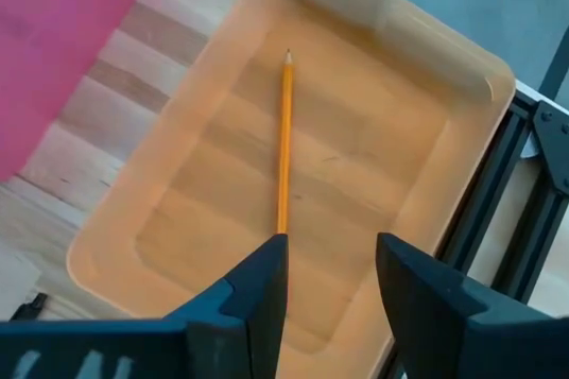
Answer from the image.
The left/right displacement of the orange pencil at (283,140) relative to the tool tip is 3 cm left.
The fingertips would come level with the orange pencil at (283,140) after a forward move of 17 cm.
